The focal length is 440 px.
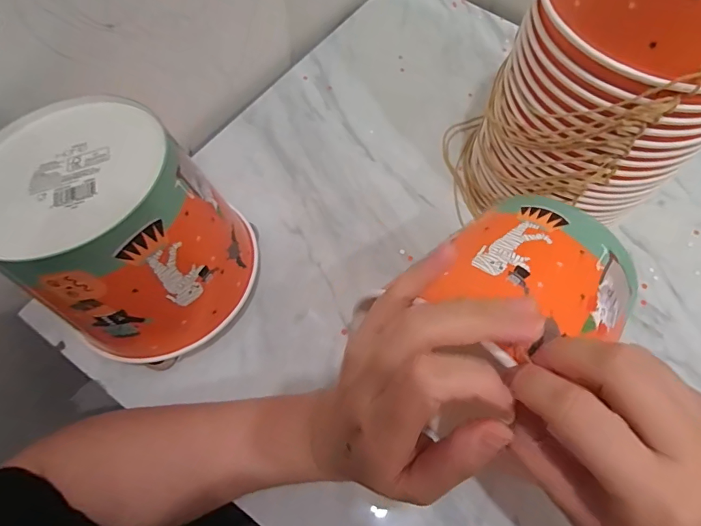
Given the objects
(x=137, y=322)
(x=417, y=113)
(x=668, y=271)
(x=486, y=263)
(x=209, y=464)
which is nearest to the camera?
(x=486, y=263)

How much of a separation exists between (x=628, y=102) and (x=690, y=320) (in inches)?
9.62

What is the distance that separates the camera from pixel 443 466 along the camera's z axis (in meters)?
0.197

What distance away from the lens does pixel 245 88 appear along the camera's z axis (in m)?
0.490

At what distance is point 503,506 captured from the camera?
0.354 metres

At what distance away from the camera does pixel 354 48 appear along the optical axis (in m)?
0.527

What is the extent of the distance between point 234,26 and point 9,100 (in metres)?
0.204

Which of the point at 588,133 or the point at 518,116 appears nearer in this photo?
the point at 588,133

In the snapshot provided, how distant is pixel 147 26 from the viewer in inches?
14.31

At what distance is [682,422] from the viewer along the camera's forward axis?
159 millimetres

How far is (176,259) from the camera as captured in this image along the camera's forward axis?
0.304 m

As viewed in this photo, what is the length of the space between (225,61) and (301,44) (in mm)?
116

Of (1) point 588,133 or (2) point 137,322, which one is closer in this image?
(1) point 588,133

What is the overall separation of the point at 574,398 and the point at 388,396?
0.244 feet

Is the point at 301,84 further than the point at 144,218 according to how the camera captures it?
Yes

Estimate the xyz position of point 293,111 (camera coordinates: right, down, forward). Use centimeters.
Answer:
(-6.2, -16.8, 48.9)

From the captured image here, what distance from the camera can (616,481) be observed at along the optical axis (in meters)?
0.154

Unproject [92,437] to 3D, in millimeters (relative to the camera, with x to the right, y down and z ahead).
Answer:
(-175, 119, 313)

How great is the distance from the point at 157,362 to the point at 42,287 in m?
0.116

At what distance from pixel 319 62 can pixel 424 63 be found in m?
0.124

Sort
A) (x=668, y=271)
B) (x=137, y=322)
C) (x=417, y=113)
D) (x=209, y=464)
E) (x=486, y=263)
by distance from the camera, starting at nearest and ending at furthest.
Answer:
(x=486, y=263) < (x=209, y=464) < (x=137, y=322) < (x=668, y=271) < (x=417, y=113)

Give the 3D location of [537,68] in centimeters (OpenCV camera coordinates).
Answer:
(13.2, -13.6, 30.0)

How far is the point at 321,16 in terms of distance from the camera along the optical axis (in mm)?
519
